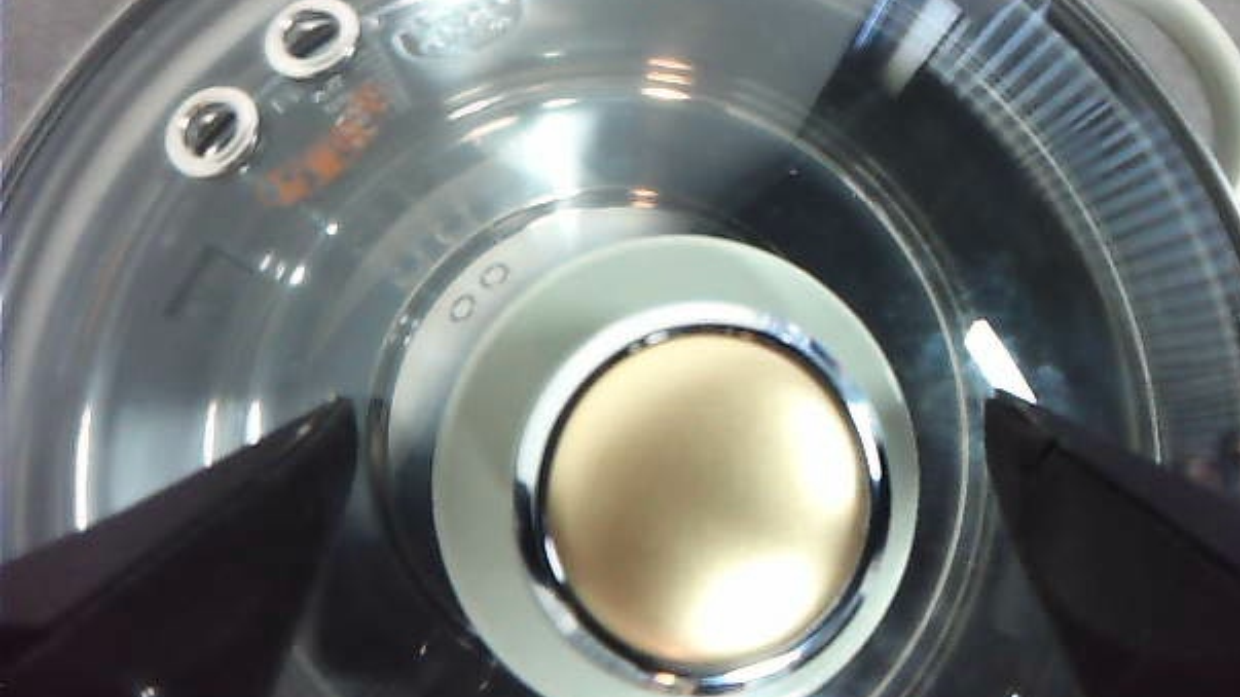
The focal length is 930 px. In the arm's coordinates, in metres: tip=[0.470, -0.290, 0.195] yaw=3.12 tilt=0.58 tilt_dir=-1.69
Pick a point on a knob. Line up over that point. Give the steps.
Knob: at (700, 490)
Spot straight below the gripper: (672, 424)
Offset right in the picture ≈ 0.002 m
Offset up in the picture ≈ -0.008 m
Picture right, in the arm's axes = (cos(yaw), sin(yaw)) = (cos(3.12), sin(3.12)) = (-1.000, 0.022)
Picture up, in the arm's axes = (-sin(yaw), cos(yaw)) = (-0.022, -1.000)
Move = offset right × picture right + offset up × picture up = 0.002 × (-1.000, 0.022) + (-0.008) × (-0.022, -1.000) = (-0.002, 0.008) m
Target = tip + move = (0.470, -0.290) + (-0.002, 0.008) = (0.468, -0.282) m
Distance to move = √((-0.002)² + 0.008²) = 0.008 m
Lined up already (within 0.02 m)? 0.008 < 0.02, so yes
